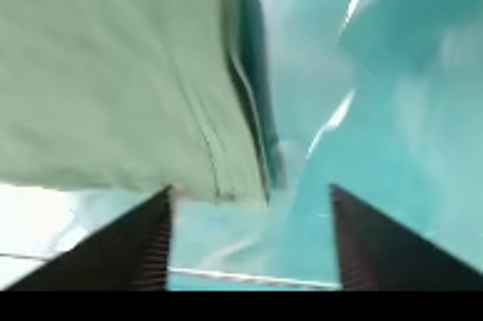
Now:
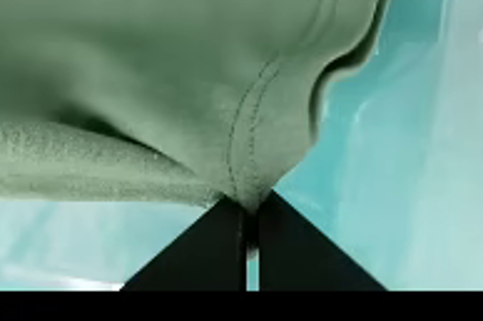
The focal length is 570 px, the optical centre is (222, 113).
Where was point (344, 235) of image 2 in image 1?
[353, 178]
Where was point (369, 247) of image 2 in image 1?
[393, 189]
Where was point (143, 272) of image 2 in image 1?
on the gripper
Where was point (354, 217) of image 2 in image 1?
[359, 156]
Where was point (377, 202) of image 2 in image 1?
[385, 134]
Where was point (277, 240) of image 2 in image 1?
on the gripper
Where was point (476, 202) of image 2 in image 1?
out of view
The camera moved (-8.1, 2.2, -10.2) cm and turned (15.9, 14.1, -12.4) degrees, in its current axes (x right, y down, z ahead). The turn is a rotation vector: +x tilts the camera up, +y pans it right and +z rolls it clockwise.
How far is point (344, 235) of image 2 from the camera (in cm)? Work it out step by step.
Match in image 1: (353, 178)
Lens distortion: small
Corrected for the turn = (353, 178) rotated by (-15.9, -14.1, 12.4) degrees = (179, 357)
Parallax in x = 179 - 344 = -165 px
Pixels from centre = 179 - 222 = -43 px
Depth = (focal length × move right - pixels from centre × move ahead) / parallax = (570 × (-8.1) - (-43) × (-10.2)) / (-165) = (-4617 - 438.6) / (-165) = -5055.6 / (-165) = 30.6 cm
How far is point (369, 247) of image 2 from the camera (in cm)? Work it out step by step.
Match in image 1: (393, 189)
Lens distortion: small
Corrected for the turn = (393, 189) rotated by (-15.9, -14.1, 12.4) degrees = (218, 376)
Parallax in x = 218 - 369 = -151 px
Pixels from centre = 218 - 222 = -4 px
Depth = (focal length × move right - pixels from centre × move ahead) / parallax = (570 × (-8.1) - (-4) × (-10.2)) / (-151) = (-4617 - 40.8) / (-151) = -4657.8 / (-151) = 30.8 cm
